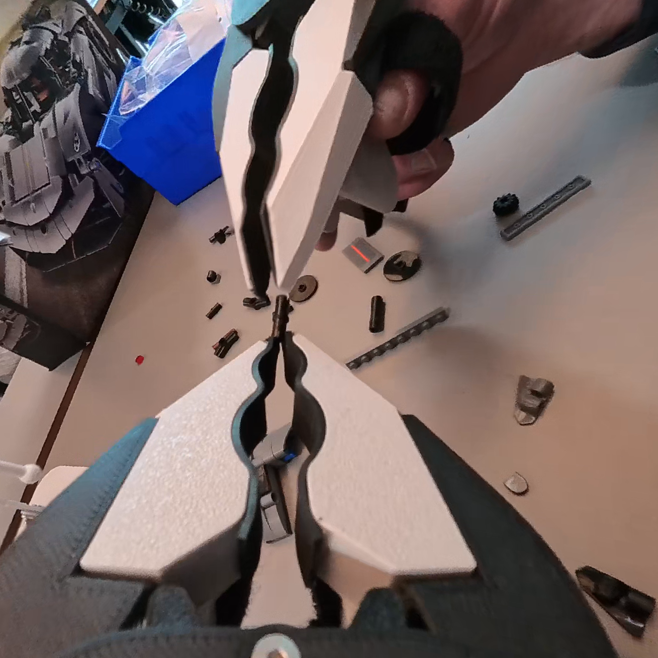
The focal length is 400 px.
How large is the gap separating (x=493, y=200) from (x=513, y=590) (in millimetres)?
257

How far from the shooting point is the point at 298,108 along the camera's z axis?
13.9 centimetres

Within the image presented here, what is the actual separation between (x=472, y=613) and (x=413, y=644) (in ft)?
0.042

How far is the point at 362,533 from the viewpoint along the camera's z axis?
66 mm

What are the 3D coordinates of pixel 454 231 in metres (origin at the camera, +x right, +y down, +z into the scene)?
(0.076, -0.058, 0.280)

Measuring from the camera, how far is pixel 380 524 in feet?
0.222

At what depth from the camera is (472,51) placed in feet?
0.623

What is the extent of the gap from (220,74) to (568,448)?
0.726 feet

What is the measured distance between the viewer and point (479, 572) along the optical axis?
0.062 meters

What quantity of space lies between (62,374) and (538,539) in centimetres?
50.0

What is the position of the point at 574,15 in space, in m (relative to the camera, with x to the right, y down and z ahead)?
(0.104, -0.134, 0.213)

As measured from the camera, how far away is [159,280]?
0.432 metres

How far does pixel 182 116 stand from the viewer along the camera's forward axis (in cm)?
42.0

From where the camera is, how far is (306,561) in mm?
70

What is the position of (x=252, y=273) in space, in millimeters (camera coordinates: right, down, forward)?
(-27, -18, 137)

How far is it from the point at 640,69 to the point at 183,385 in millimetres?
360

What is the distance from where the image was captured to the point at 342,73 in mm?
131
